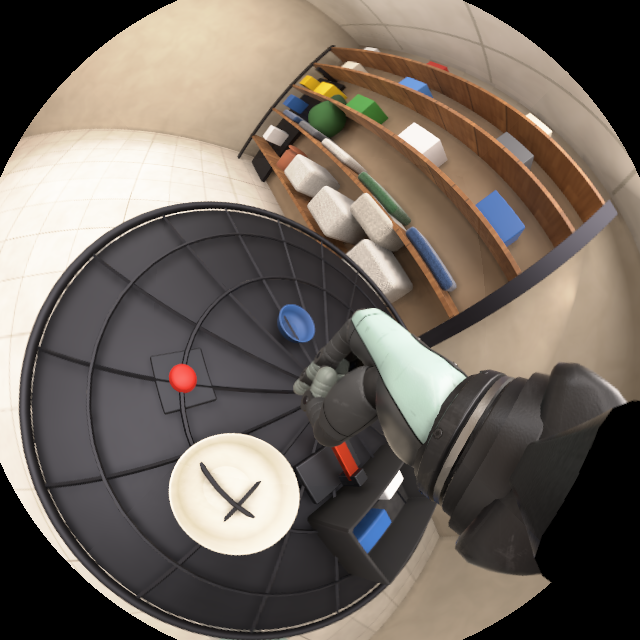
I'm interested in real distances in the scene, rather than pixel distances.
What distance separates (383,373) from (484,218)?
133.8cm

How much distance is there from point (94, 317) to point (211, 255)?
319 mm

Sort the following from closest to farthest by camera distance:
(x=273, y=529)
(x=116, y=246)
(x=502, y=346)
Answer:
(x=273, y=529) < (x=116, y=246) < (x=502, y=346)

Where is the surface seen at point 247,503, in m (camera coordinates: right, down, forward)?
(-0.123, 0.310, 0.246)

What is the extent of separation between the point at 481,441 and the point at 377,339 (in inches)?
2.81

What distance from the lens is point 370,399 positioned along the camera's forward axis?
9.1 cm

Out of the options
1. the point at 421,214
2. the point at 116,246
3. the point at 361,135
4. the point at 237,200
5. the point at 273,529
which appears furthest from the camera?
the point at 237,200

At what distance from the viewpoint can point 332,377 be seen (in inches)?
5.77

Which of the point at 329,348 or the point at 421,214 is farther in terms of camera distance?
the point at 421,214

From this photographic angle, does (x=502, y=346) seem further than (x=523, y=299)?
Yes

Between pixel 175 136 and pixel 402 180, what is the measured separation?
3437 millimetres

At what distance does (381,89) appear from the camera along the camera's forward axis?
3.866 ft

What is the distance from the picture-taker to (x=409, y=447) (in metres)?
0.063

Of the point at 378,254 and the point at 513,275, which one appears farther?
the point at 378,254

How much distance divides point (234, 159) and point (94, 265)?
3483mm

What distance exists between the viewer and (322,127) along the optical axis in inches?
63.30

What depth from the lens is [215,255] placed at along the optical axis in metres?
0.474

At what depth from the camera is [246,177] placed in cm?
243.0

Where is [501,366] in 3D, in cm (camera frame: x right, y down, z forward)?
(140.0, 35.9, 117.7)

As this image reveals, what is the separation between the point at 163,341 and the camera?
305mm

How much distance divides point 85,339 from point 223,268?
1.174 ft

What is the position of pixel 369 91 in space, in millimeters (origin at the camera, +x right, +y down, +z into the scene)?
(589, -2720, 1390)

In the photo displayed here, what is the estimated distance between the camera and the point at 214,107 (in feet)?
5.725
